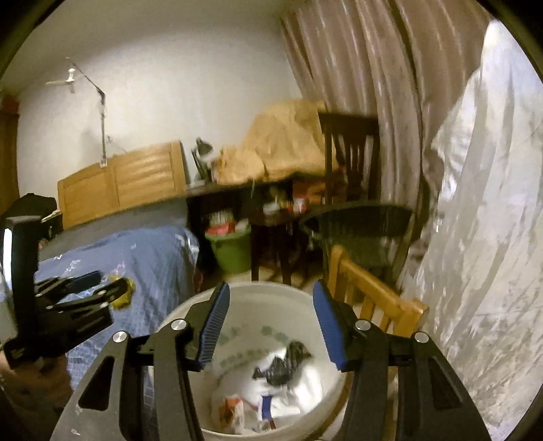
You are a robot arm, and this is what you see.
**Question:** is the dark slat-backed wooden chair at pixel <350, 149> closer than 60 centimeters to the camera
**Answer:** no

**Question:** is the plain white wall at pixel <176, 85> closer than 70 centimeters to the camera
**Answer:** no

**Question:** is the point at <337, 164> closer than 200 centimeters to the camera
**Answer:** yes

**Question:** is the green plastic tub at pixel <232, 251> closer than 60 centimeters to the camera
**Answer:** no

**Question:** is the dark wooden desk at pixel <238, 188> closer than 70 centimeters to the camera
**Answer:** no

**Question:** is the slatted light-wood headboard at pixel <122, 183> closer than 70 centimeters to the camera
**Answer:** no

